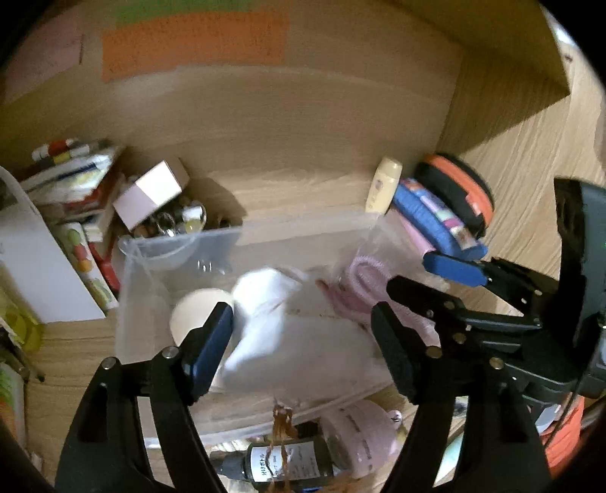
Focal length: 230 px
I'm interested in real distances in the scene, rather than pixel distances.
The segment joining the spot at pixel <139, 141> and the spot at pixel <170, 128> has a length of forty-one millimetres.
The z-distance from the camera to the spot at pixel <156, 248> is one hundred seventy-seven millimetres.
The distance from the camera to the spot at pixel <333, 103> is two hundred sixty-one millimetres.
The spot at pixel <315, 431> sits one hundred thirty-nine millimetres from the camera.
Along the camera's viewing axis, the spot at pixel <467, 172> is two hundred eighty-two millimetres out.
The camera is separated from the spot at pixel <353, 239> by two hundred sixty-five millimetres.
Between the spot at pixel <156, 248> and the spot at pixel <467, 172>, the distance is four hundred twelve millimetres.
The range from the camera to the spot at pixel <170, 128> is two hundred six millimetres.
